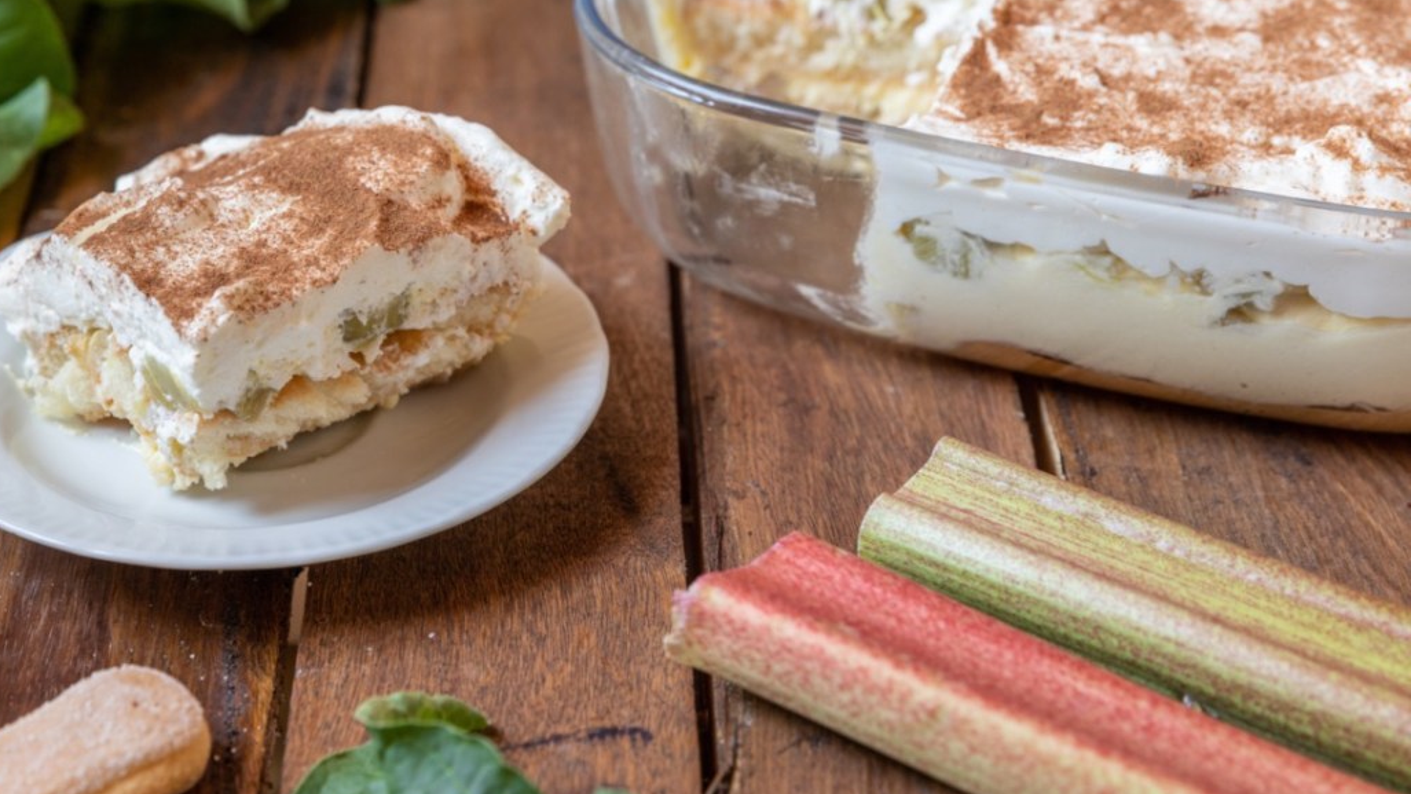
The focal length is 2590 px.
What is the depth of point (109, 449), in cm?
61.6
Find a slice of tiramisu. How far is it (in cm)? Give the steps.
Position in the image: (278, 281)
Opposite edges: (30, 355), (564, 197)
Apparent size = sqrt((564 - 30)^2 + (355 - 197)^2) = 557 px
Real size: about 12.9 cm
Depth = focal length * real size / apparent size = 2590 * 12.9 / 557 = 60.0 cm
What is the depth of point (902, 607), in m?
0.54
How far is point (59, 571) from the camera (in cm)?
59.5
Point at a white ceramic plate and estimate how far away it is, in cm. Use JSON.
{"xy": [275, 486], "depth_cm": 60.5}
